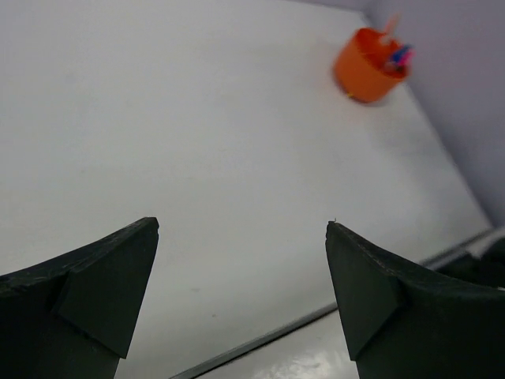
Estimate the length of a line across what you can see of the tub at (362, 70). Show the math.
Real size ≈ 15.7 cm
Opposite edges: (345, 90), (395, 40)
Size in the image = √((395 - 345)² + (90 - 40)²) = 71 px
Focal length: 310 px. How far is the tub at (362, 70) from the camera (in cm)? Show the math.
Depth = focal length · real size / size in the image = 310 · 15.7 / 71 = 68.5 cm
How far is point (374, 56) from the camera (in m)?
0.67
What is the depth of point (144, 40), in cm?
53.7
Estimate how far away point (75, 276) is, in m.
0.08
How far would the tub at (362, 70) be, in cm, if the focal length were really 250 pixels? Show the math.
Depth = focal length · real size / size in the image = 250 · 15.7 / 71 = 55.3 cm
